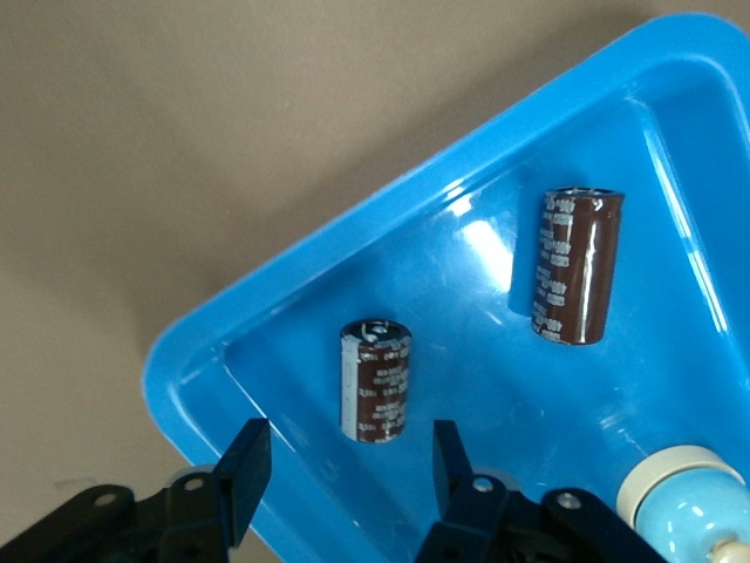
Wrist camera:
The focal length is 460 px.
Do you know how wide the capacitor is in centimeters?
2.8 cm.
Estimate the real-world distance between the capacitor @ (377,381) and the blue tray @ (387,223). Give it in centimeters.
6.4 cm.
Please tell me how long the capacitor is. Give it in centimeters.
5.3 cm.
